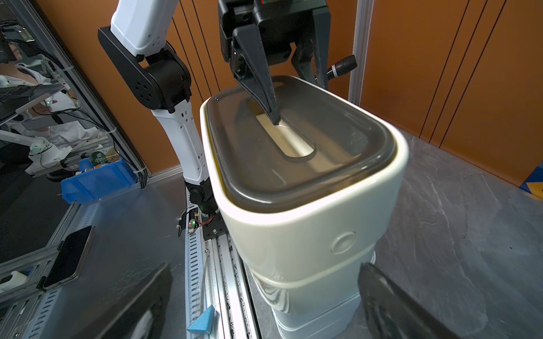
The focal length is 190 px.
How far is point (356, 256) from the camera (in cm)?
12.8
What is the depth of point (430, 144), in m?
0.662
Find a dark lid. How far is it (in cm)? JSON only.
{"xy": [272, 180], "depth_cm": 10.1}
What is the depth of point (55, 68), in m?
0.533
